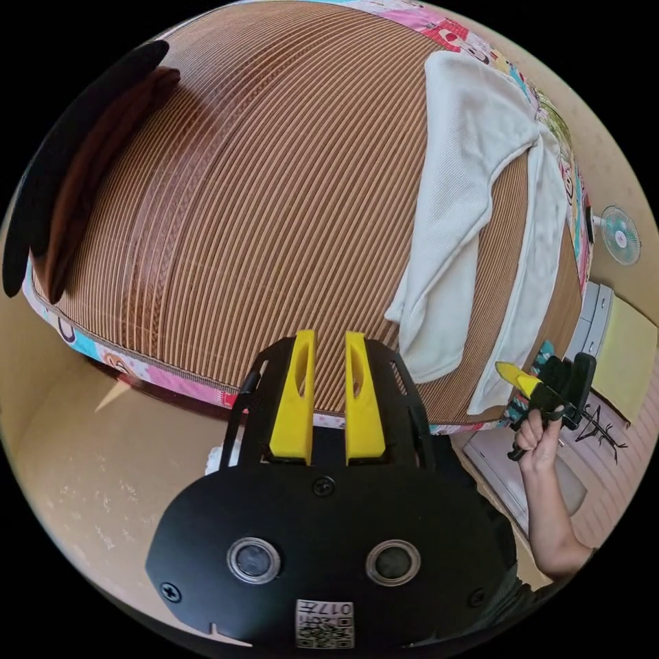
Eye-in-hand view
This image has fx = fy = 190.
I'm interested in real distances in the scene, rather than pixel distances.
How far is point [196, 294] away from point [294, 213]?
Approx. 16.1 centimeters
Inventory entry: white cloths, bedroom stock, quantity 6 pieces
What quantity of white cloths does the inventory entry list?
The entry lists 6 pieces.
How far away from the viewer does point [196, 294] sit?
Approx. 21.3 centimeters
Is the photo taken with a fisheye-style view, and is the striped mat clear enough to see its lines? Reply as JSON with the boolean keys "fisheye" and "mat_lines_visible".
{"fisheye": true, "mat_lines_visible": true}
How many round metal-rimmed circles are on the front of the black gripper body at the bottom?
There are two round metal-rimmed circles.
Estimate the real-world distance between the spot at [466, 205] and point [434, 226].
Approx. 6.9 centimeters
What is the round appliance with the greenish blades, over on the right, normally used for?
Blowing air to cool people
